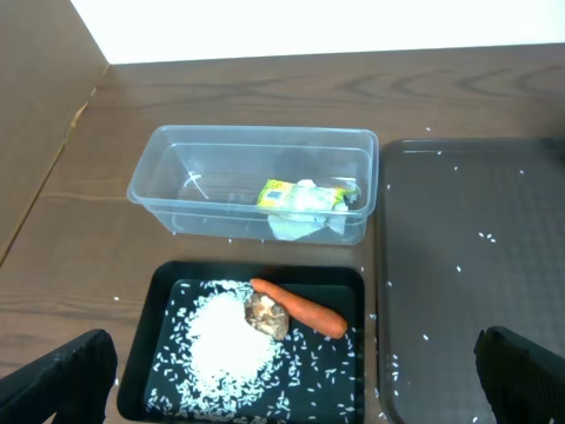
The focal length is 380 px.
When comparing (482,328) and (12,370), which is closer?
(482,328)

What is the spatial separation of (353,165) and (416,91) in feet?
0.74

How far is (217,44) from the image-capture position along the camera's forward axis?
0.77m

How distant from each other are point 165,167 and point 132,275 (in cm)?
16.2

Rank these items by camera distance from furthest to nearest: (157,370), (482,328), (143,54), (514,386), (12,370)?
(143,54)
(12,370)
(157,370)
(482,328)
(514,386)

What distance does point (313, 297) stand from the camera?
1.603 feet

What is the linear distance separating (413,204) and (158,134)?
1.244ft

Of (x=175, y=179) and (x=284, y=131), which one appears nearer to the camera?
(x=284, y=131)

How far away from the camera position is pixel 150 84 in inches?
30.85

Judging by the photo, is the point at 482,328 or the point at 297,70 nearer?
the point at 482,328

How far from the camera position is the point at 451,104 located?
24.76 inches

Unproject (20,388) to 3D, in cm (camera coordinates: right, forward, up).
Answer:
(-4.5, 6.6, -3.0)

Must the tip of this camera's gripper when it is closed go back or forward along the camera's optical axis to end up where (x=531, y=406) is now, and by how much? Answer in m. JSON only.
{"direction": "back", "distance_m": 0.019}

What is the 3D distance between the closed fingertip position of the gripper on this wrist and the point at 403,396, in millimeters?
382

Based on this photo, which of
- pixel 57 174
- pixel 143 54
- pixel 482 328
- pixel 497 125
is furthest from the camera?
pixel 143 54

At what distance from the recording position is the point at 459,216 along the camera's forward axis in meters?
0.52

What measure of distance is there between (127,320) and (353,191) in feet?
1.14

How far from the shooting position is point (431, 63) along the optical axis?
27.13 inches

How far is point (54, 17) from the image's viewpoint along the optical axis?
694 mm

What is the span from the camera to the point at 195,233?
56.9cm

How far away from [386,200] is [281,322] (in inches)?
9.03

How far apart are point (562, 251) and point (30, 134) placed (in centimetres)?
82.0

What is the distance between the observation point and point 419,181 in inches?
21.85

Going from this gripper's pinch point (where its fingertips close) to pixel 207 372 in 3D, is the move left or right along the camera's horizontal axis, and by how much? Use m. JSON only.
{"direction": "left", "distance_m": 0.092}

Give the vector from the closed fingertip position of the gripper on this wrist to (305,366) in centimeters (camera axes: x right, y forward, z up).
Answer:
(2.4, 35.0, -14.7)

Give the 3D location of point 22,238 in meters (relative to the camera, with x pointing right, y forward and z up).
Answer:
(-0.412, 0.619, -0.042)

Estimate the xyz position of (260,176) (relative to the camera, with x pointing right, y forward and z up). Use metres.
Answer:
(-0.033, 0.599, 0.056)
